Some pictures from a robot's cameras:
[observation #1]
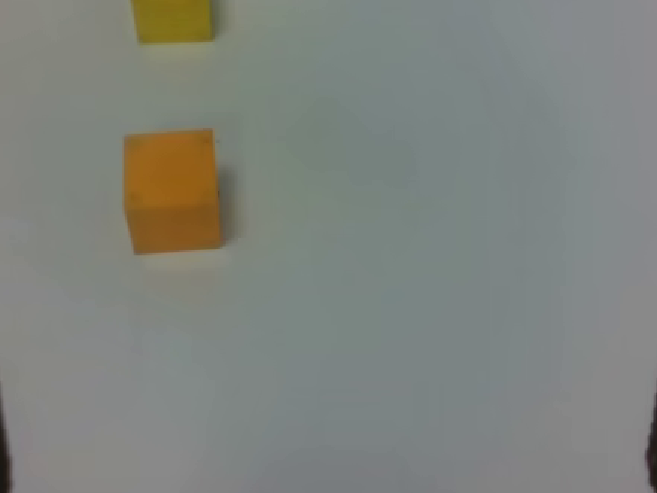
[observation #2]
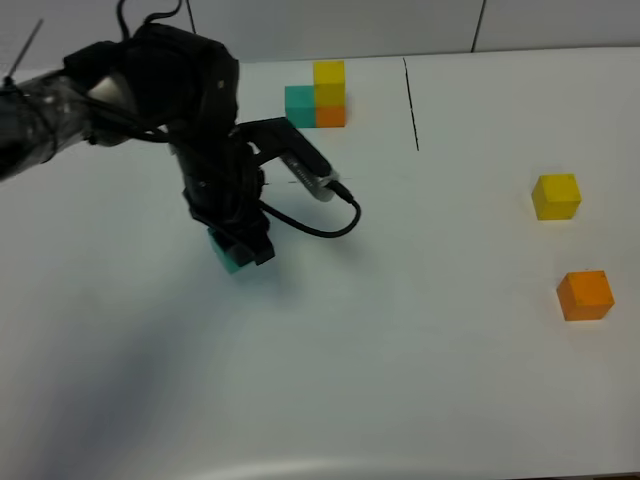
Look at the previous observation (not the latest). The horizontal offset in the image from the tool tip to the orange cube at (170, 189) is 5 centimetres to the left.
